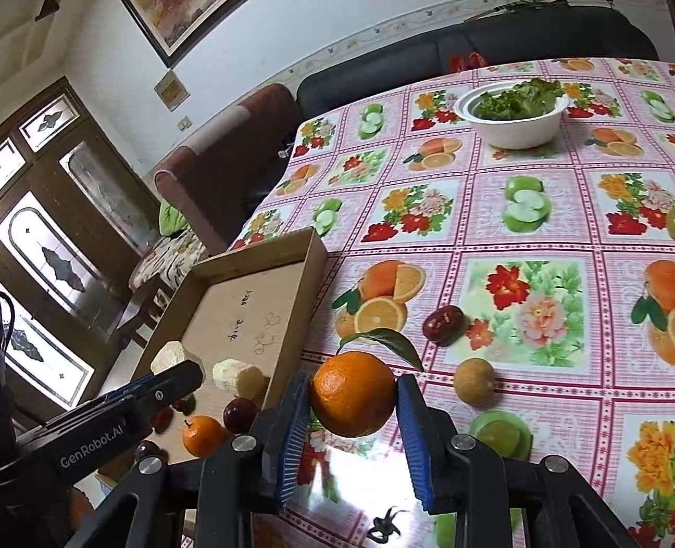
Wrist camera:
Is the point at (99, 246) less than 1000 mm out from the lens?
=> No.
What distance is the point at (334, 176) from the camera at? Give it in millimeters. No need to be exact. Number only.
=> 488
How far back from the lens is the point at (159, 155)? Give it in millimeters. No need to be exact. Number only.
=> 2641
